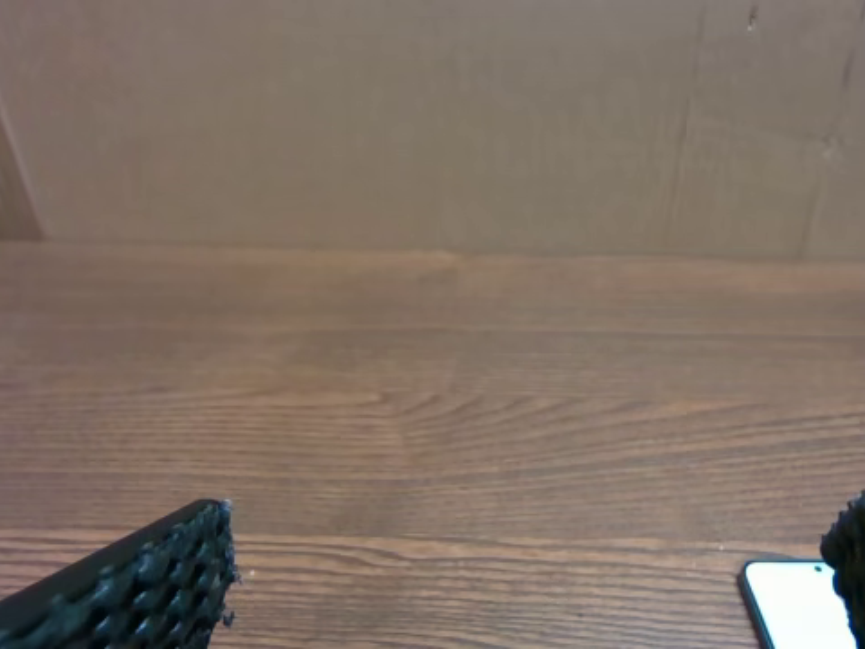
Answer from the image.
Would moving the gripper 200 mm in its pointing direction leave it still before the phone? True or false?
false
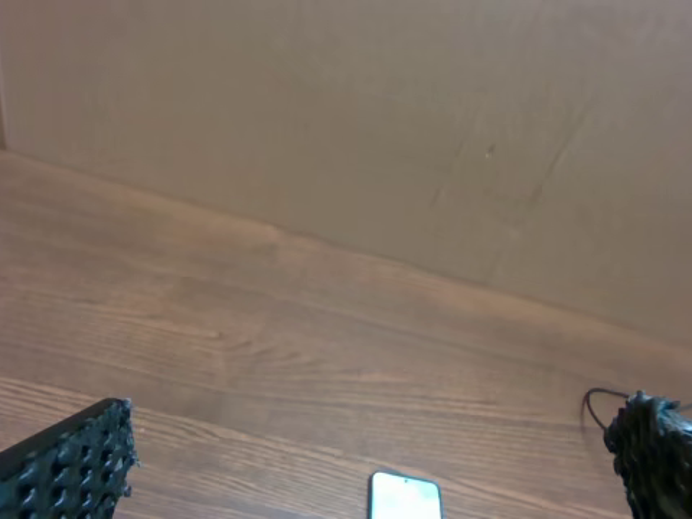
Would moving the gripper 500 mm in its pointing direction leave it still before the phone? True or false?
false
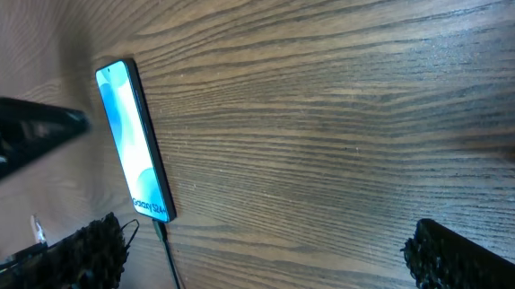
Would moving the gripper 100 mm in its pointing direction leave it still before the phone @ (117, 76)? True or false?
true
